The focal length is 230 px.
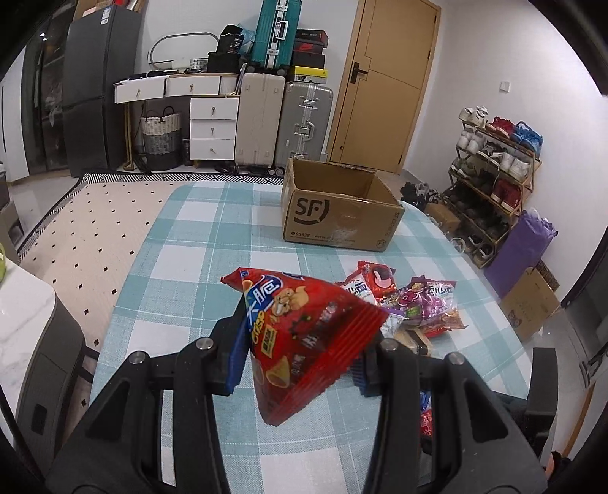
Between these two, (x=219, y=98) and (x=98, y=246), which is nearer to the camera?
(x=98, y=246)

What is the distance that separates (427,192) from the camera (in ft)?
7.62

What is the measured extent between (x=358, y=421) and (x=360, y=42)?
119.44 inches

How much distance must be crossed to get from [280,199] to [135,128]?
2.09 metres

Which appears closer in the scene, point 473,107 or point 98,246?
point 98,246

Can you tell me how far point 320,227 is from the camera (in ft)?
1.59

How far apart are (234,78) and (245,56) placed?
8.95 inches

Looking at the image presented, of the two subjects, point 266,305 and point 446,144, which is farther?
point 446,144

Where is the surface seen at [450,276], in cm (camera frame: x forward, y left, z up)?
(49.2, -37.8, -9.2)

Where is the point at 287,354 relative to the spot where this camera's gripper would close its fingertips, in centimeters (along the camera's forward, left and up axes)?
(-5.1, 0.4, -0.7)

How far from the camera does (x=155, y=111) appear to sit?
1.62 metres

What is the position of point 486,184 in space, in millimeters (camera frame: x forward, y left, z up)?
(1580, -1706, 502)

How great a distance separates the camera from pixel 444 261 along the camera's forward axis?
537mm

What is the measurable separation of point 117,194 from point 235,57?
4.909ft

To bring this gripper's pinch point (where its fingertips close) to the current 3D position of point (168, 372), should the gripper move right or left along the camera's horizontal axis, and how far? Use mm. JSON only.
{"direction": "left", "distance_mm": 44}

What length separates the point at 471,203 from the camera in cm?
179.6

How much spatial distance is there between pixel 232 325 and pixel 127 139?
2416 millimetres

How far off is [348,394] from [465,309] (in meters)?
0.35

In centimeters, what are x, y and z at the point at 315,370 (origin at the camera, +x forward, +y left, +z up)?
(7.4, -0.6, -4.6)

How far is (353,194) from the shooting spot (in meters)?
0.64

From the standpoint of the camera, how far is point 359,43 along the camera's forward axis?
6.178 ft

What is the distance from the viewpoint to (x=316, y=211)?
0.47 meters

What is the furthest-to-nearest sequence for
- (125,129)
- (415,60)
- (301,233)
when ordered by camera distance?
(415,60), (125,129), (301,233)

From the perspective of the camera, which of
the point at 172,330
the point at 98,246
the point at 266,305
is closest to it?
the point at 266,305

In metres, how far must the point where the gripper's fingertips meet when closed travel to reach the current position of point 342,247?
0.40

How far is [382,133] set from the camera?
2.67m

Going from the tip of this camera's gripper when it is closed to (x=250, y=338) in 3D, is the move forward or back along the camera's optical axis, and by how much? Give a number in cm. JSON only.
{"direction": "back", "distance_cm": 3.9}
